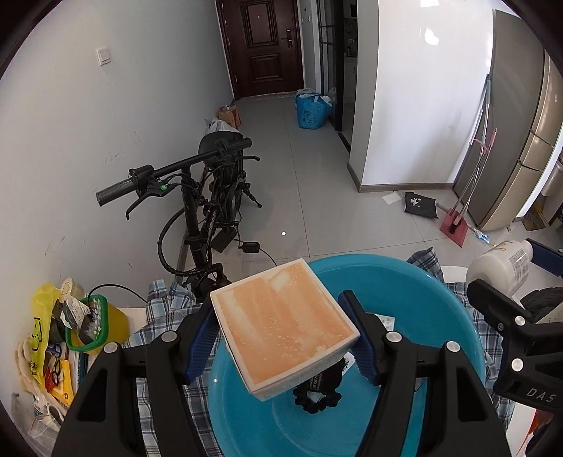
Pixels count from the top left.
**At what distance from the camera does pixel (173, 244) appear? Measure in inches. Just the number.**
48.7

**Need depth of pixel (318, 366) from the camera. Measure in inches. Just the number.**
3.0

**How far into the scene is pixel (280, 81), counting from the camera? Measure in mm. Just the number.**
2961

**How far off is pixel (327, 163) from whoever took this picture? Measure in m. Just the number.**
1.785

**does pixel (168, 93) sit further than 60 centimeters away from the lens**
Yep

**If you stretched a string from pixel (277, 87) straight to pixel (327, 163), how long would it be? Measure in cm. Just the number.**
233.8

